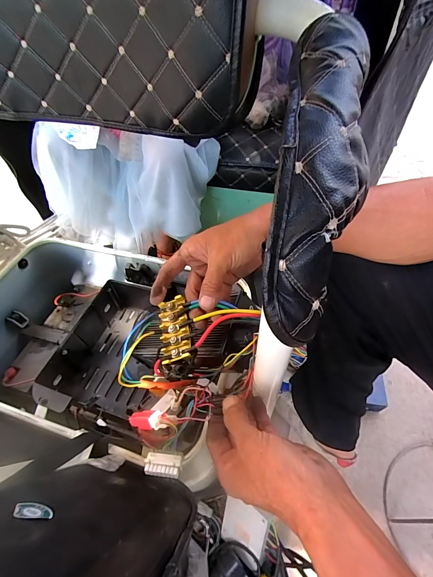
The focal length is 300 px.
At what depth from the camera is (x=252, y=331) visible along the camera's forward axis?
0.381 metres

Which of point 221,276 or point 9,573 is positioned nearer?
point 9,573

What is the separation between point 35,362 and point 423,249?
655mm

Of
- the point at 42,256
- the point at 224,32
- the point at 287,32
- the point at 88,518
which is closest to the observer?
the point at 88,518

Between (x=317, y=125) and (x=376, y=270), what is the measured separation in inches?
10.22

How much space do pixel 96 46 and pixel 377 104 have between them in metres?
0.350

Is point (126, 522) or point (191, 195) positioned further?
point (191, 195)

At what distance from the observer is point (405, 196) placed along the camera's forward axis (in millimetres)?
333

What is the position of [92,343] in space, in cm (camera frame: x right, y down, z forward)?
(-21.8, 9.7, 52.3)

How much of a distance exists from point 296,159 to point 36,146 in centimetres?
60.5

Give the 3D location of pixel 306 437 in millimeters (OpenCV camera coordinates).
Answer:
(184, 307, 613)

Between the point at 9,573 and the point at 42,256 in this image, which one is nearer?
the point at 9,573

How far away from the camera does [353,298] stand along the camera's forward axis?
0.412 m

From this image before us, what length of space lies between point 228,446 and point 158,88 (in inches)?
15.08

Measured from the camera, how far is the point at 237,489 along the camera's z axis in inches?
10.64

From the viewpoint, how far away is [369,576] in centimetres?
19.4

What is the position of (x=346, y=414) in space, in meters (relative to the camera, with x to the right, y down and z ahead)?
(0.235, 0.227, 0.539)

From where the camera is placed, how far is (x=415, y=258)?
35.3cm

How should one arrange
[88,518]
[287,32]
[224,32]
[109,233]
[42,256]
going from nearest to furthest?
[88,518] < [224,32] < [287,32] < [42,256] < [109,233]

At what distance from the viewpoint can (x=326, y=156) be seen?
0.184 m

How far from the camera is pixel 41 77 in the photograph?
13.88 inches

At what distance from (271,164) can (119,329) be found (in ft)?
1.492

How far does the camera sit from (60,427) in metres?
0.378
